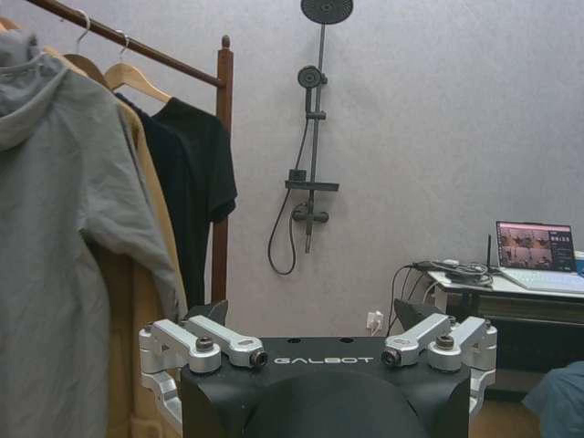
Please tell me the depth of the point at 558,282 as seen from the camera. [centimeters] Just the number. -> 130.9
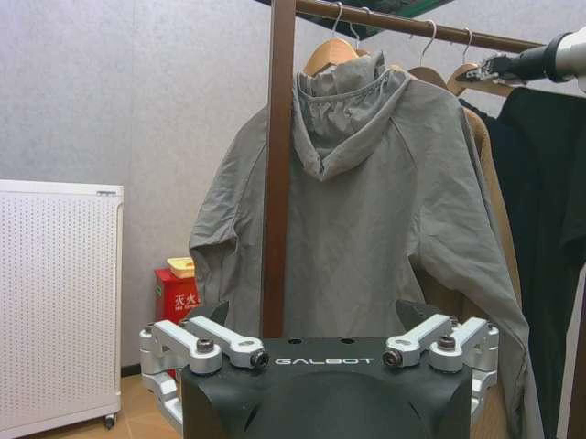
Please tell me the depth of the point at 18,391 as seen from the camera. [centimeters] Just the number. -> 126.9
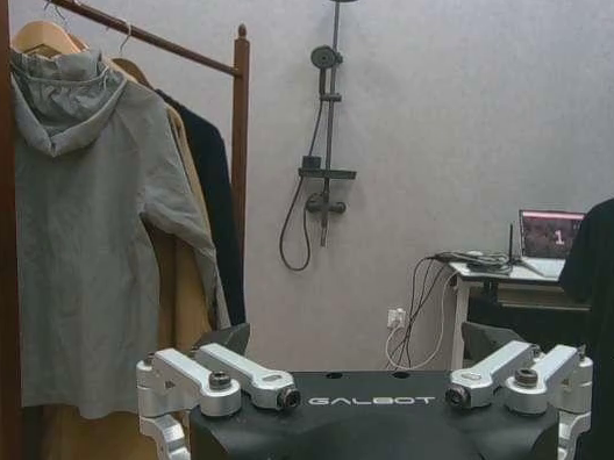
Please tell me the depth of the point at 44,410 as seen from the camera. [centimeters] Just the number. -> 83.6
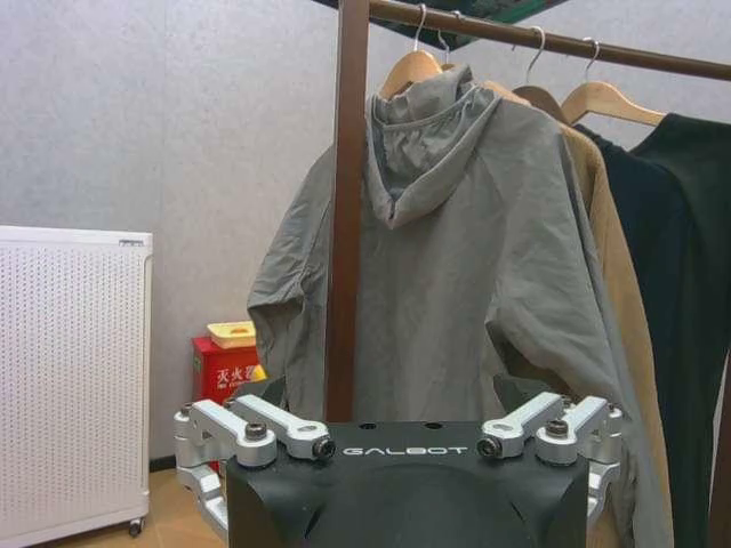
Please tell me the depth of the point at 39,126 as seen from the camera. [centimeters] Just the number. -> 144.2
